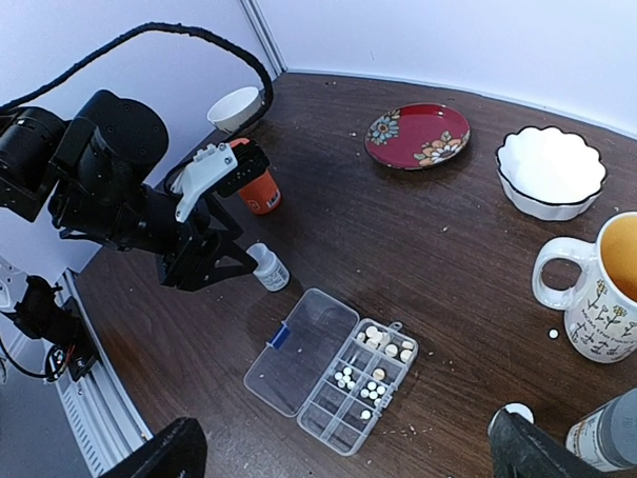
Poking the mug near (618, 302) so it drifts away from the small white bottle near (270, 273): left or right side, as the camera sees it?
Left.

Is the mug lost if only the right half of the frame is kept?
No.

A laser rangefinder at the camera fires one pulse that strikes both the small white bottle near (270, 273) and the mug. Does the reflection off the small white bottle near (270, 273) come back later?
Yes.

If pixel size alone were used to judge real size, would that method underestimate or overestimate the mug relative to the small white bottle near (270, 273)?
Overestimate.

